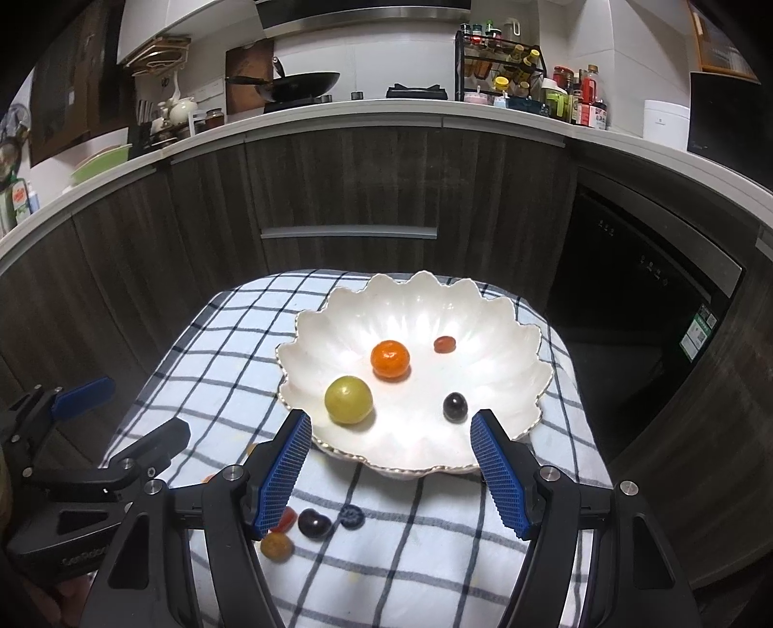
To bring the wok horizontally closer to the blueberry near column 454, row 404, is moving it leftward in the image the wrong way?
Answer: Yes
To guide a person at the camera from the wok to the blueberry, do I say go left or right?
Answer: Right
